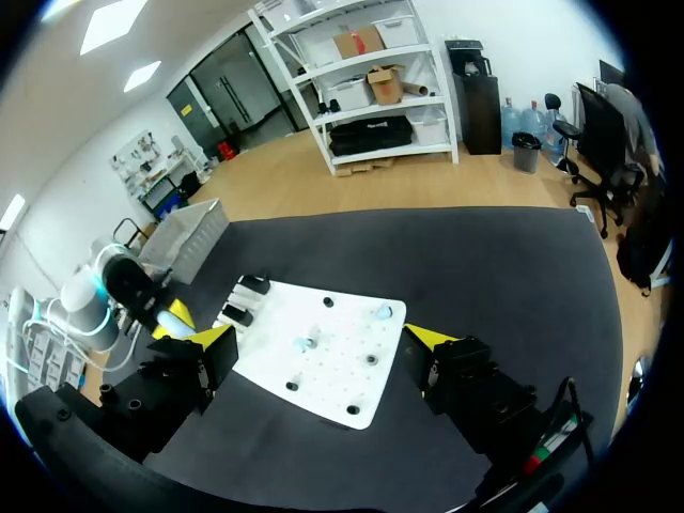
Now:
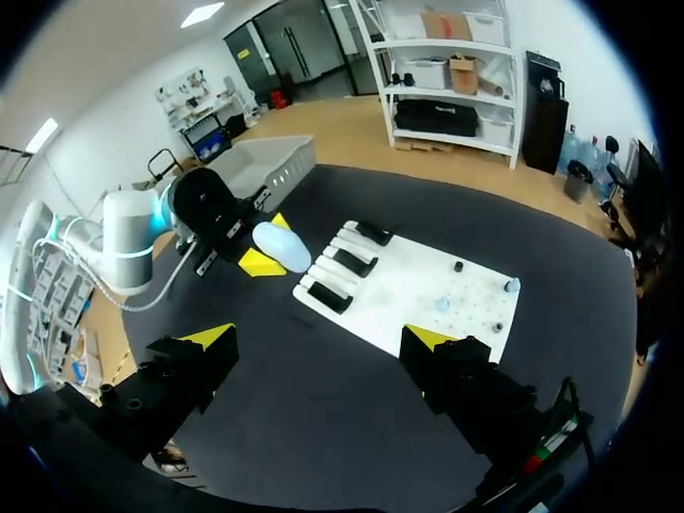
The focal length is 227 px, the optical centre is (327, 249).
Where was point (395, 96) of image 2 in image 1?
[328, 125]
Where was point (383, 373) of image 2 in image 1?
[266, 409]
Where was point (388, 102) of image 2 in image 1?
[321, 132]
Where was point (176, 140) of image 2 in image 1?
[137, 207]
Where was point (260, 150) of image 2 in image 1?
[188, 216]
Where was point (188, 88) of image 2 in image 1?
[140, 152]
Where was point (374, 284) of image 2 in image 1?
[255, 331]
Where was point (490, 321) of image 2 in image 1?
[363, 352]
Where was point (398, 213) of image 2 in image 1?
[282, 258]
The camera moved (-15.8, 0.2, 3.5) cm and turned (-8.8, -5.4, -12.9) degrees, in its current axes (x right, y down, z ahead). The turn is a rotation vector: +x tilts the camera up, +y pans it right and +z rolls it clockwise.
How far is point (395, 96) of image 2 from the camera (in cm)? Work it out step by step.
Same point in image 1: (328, 125)
Lens distortion: too large to triangulate
Depth ≈ 178.6 cm
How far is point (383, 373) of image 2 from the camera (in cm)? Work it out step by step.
Same point in image 1: (266, 409)
Lens distortion: too large to triangulate
Depth ≈ 22.9 cm
